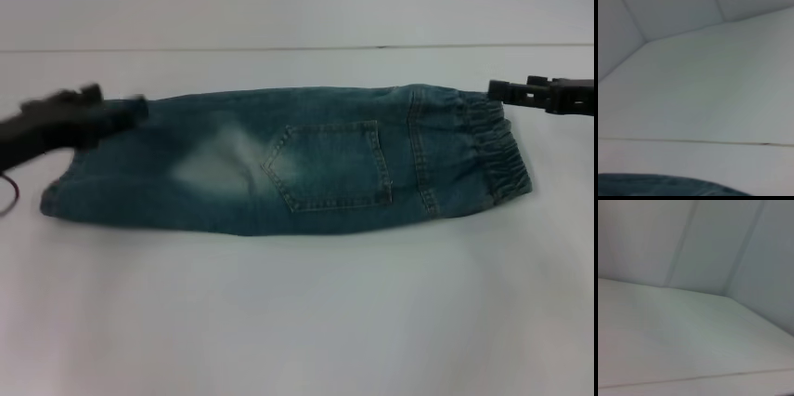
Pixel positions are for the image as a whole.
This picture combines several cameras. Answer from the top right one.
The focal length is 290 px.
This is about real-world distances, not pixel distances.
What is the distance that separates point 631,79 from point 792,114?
59.1 centimetres

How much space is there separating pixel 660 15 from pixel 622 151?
0.615 metres

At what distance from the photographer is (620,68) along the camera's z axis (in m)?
1.071

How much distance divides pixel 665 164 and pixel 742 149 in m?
0.131

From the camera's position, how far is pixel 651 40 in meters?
1.161

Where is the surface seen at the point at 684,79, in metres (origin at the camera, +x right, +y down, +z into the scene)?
(-0.031, -0.047, 0.741)

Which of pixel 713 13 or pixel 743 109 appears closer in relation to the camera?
pixel 743 109

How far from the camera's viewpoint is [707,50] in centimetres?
84.1

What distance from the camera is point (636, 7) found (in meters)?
1.061

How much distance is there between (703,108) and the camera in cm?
58.0

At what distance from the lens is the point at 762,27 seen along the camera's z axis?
81.1cm

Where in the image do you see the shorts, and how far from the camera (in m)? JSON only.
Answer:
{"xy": [655, 189], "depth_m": 0.420}

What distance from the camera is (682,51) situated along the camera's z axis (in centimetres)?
93.4

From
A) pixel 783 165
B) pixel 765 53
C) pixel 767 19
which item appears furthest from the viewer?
pixel 767 19

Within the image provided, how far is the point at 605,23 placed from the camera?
39.78 inches

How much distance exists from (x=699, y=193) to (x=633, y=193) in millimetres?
117

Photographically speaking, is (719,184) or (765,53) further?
(765,53)

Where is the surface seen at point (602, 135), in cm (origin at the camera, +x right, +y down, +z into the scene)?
(-21.7, 8.6, 67.2)
